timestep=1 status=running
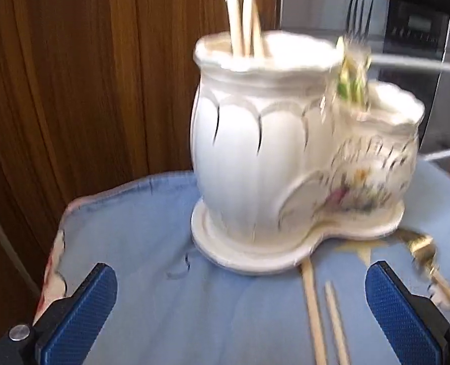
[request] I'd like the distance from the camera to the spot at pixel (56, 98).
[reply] approximately 0.346 meters
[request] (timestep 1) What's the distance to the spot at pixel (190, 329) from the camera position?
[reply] approximately 0.178 meters
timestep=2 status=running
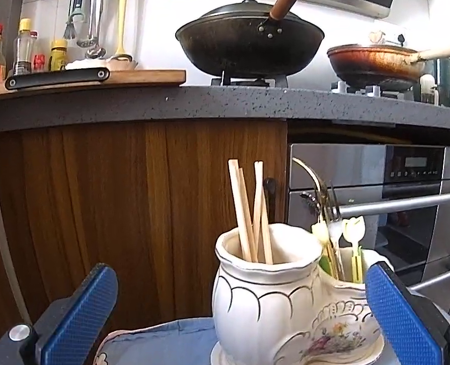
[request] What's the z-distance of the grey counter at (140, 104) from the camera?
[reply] approximately 0.388 meters
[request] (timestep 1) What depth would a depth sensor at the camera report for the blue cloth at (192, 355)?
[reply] approximately 0.163 meters
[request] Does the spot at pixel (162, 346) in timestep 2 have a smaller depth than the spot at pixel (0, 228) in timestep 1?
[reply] yes
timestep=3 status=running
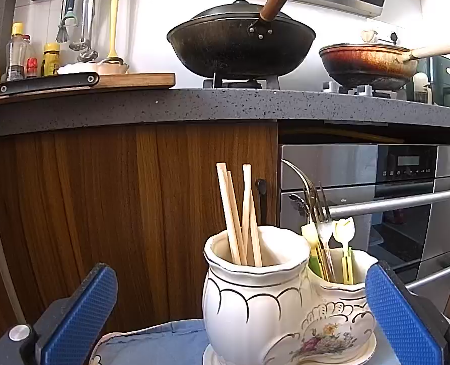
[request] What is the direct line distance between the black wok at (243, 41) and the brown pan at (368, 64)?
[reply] approximately 0.384 meters
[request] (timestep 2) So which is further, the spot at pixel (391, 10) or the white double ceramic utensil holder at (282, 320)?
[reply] the spot at pixel (391, 10)
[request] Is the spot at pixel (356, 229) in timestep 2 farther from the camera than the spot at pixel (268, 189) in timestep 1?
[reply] yes
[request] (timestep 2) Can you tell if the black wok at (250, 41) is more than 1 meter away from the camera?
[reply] no
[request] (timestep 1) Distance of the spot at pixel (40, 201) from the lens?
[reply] approximately 0.416 meters
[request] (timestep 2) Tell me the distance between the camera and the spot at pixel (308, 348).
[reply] approximately 0.228 meters
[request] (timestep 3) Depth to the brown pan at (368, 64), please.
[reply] approximately 0.729 meters
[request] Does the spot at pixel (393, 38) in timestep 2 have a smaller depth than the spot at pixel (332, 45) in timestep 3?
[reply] no
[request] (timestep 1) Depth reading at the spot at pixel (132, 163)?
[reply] approximately 0.434 meters
